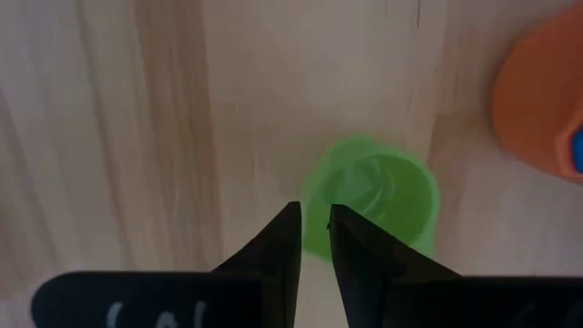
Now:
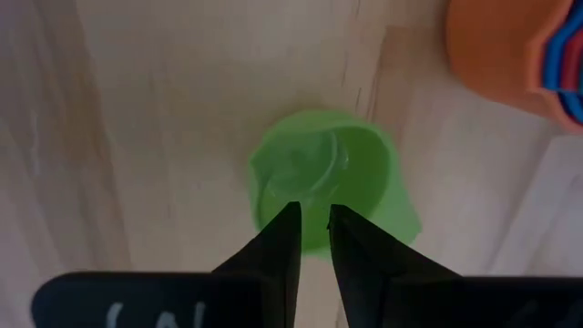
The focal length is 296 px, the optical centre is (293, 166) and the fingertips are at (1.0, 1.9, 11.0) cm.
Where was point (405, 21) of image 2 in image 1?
[453, 108]
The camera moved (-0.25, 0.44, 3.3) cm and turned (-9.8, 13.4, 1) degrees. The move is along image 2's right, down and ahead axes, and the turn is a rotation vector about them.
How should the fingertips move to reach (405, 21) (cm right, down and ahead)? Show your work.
Same point in image 1: (453, 108)
Lens distortion: small
Corrected for the turn = (453, 108) rotated by (9.8, -13.4, -1) degrees = (376, 59)
Parallax in y = 59 − 21 = 38 px
Pixels from centre = 59 − 166 = -107 px
Depth = (focal length × move down − pixels from centre × move ahead) / parallax = (296 × 0.44 − (-107) × 3.3) / 38 = (130.24 − (-353.1)) / 38 = 483.34 / 38 = 12.7 cm
Right of the camera = (x − centre x) × depth / focal length = (405 − 293) × 12.7 / 296 = 4.8 cm
Down from the camera = (y − centre y) × depth / focal length = (21 − 166) × 12.7 / 296 = -6.2 cm
Offset = (right, down, depth) − fingertips = (4.8, -6.2, 12.7) − (1.0, 1.9, 11.0) = (3.8, -8.1, 1.7) cm
Is that point where the fingertips would close? no
